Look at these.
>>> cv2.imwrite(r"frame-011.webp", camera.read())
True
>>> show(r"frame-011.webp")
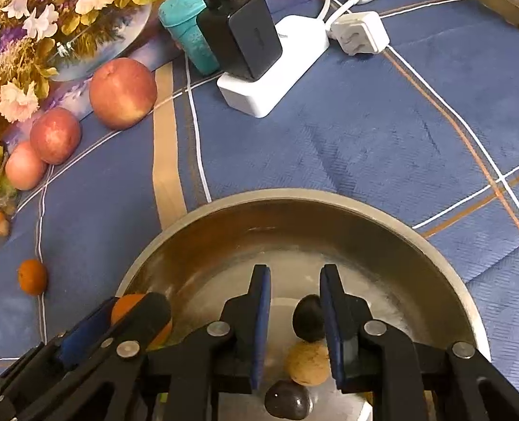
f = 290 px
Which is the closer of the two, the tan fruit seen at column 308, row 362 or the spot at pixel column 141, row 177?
Looks like the tan fruit seen at column 308, row 362.

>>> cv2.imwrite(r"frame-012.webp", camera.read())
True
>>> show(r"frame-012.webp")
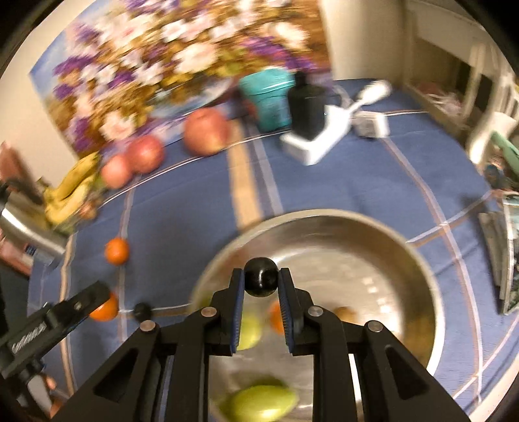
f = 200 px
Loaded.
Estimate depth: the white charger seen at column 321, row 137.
The depth is 22.0cm.

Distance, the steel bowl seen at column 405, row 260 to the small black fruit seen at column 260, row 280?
I'd say 12.5cm.

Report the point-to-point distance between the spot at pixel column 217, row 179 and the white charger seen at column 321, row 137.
About 14.5cm, straight-line.

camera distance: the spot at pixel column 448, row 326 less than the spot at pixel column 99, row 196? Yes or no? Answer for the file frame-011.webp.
yes

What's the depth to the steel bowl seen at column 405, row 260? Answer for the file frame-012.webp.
13.2cm from the camera.

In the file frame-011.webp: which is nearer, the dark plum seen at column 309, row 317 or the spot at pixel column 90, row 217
The closer one is the dark plum seen at column 309, row 317.

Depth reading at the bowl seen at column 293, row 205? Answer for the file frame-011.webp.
Maybe 16.7cm.

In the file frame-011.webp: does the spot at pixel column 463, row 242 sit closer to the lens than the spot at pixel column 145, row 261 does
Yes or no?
yes

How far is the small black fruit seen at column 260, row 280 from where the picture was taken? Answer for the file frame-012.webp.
Roughly 11.0cm.

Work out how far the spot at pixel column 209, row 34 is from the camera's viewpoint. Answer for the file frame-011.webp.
Its depth is about 18.6cm.

